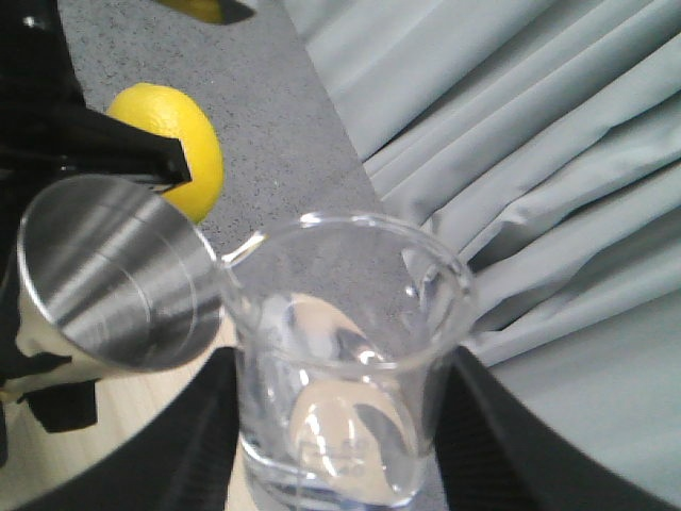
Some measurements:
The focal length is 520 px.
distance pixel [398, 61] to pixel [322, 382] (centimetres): 59.9
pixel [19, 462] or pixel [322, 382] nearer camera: pixel [322, 382]
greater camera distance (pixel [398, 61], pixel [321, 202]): pixel [398, 61]
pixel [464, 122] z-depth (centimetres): 58.2
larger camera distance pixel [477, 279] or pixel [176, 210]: pixel [477, 279]
